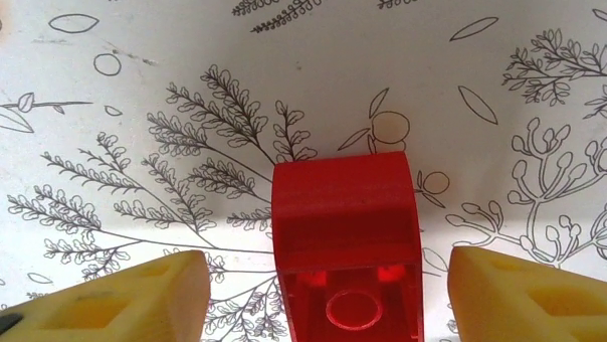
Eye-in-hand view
**how far left-right is the red lego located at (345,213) relative to the hand**
Right: 0.3 centimetres.

**Up or down relative to the camera picture to get the arm pointing at the red lego?**
Up.

